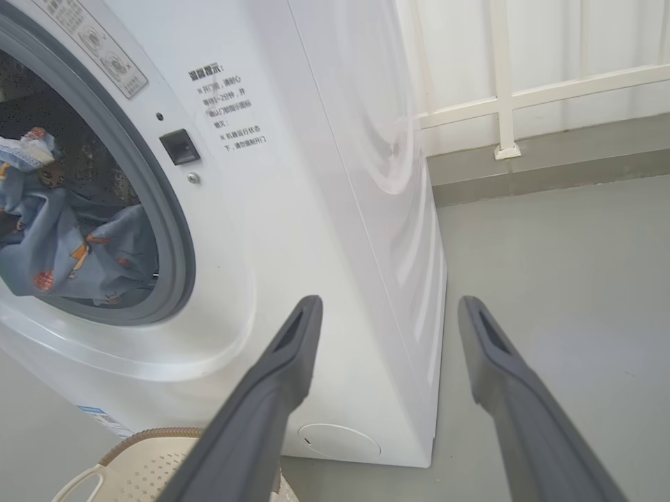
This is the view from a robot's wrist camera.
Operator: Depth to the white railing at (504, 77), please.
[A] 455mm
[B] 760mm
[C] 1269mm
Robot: B
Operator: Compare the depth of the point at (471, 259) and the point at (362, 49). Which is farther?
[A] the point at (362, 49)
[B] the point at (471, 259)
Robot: B
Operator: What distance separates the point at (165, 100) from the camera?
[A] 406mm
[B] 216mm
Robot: B
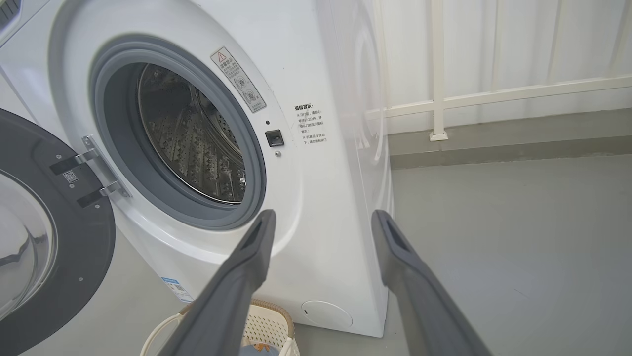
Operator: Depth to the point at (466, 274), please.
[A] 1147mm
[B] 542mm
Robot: B
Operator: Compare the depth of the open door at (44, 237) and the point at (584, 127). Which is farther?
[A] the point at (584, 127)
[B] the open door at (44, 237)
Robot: A
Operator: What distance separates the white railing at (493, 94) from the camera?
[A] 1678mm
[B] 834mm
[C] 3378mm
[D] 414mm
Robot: B
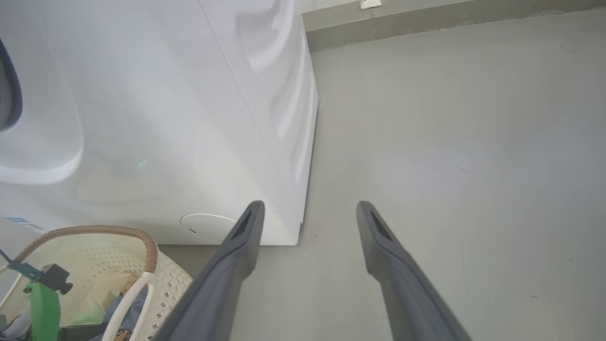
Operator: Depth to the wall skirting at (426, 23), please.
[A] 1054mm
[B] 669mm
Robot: B
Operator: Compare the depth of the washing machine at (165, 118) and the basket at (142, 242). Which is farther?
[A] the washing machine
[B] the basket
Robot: B
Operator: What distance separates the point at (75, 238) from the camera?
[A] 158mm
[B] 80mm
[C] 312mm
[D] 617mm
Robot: C
